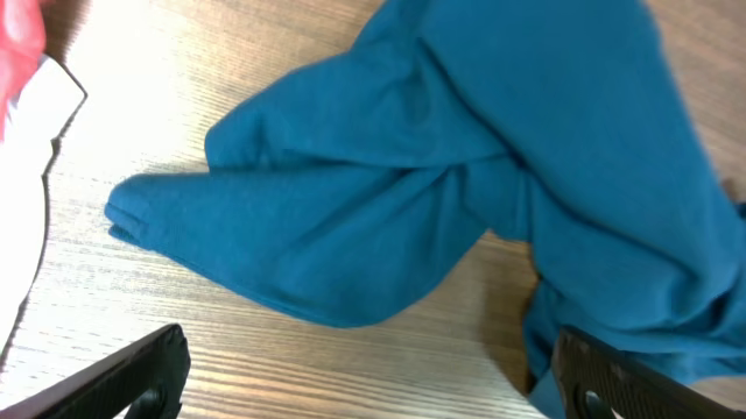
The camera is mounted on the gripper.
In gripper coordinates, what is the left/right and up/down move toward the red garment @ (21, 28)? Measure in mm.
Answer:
181 mm left, 71 mm up
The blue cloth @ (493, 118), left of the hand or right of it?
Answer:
Right
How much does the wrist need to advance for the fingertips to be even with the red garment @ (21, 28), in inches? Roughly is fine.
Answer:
6 in
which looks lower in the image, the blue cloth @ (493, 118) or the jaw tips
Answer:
The jaw tips
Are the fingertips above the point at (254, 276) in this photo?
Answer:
No
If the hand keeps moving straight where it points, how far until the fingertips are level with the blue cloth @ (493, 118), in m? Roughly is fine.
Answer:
0.17 m
